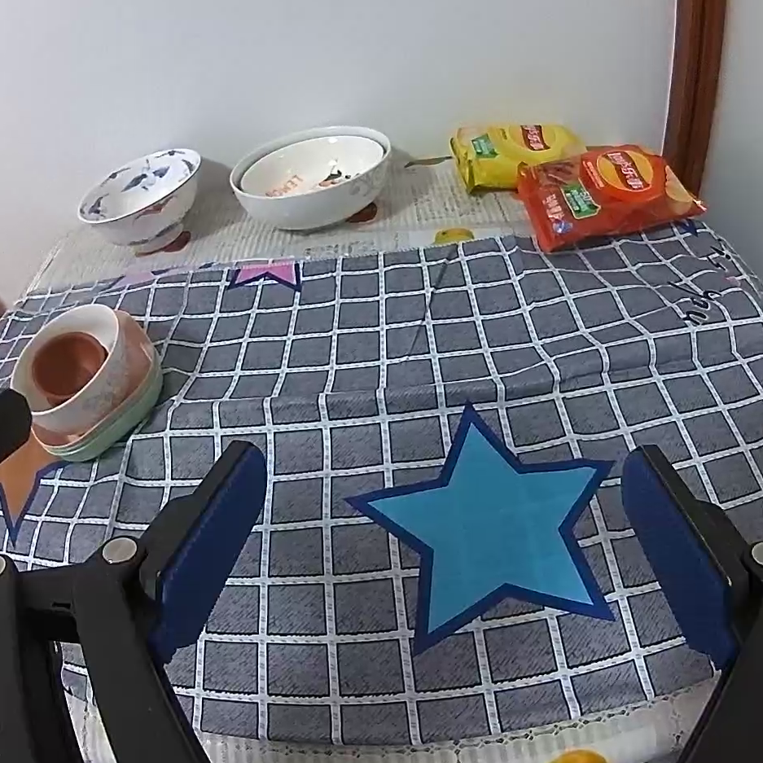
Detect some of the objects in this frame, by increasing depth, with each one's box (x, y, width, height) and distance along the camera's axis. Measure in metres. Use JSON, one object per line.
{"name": "large white bowl", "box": [11, 304, 123, 132], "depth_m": 0.326}
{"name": "stacked ceramic bowl", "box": [11, 304, 151, 157], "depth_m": 0.355}
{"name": "red chip bag", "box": [517, 145, 189, 107], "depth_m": 0.494}
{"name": "yellow chip bag", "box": [450, 125, 135, 66], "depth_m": 0.572}
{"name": "blue floral white bowl", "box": [78, 148, 123, 105], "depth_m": 0.613}
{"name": "large white bowl", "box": [230, 126, 162, 104], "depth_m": 0.632}

